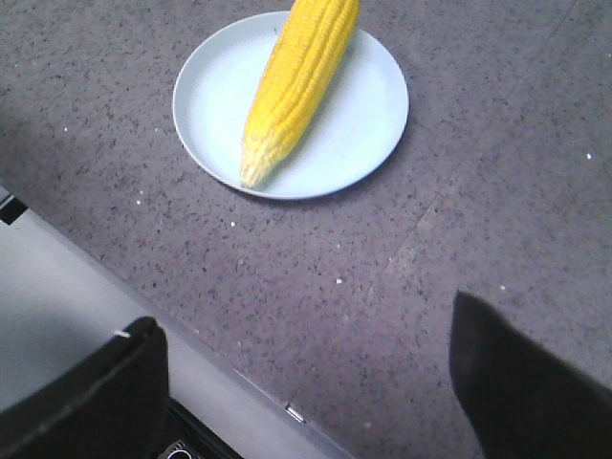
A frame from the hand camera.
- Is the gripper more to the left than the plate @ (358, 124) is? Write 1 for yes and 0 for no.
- 1
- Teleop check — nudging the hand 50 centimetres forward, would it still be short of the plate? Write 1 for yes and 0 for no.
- 0
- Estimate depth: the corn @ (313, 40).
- 35.1 centimetres
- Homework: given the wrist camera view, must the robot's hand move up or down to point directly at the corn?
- up
